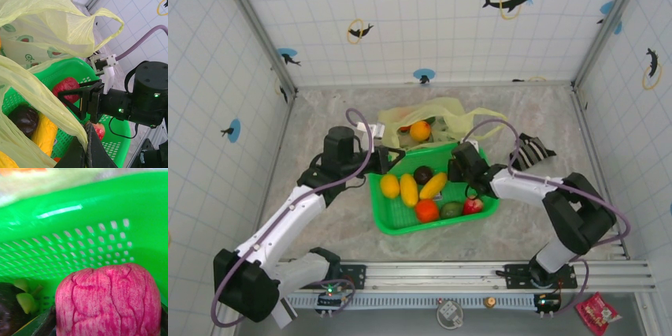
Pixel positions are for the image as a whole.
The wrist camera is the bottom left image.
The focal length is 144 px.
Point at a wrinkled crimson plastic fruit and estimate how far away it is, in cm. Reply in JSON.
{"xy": [107, 296], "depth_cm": 6.6}
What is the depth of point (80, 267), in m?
0.130
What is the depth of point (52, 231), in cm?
8.8
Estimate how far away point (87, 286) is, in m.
0.070
